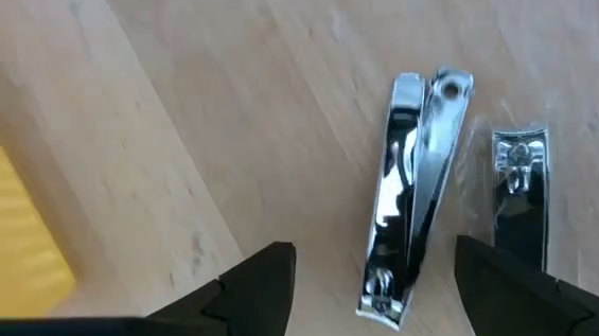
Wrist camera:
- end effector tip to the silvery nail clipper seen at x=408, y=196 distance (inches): 0.8
